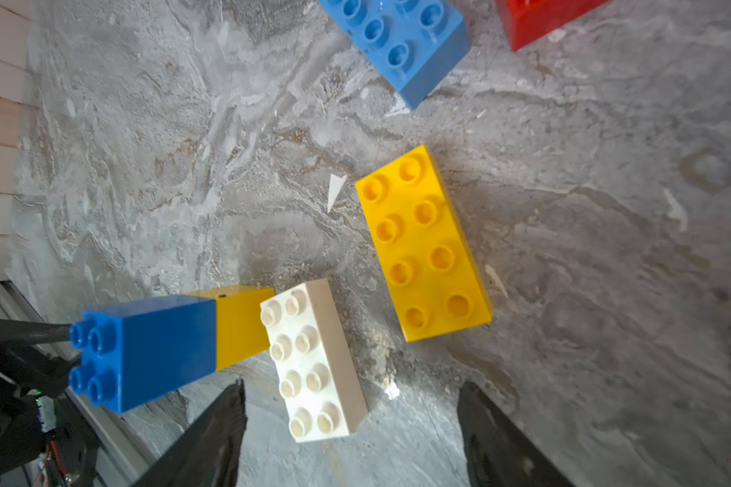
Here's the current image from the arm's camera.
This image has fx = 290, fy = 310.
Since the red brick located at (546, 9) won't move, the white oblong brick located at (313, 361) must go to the right in the image to meet it.
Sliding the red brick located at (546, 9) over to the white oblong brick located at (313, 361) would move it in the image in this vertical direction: down.
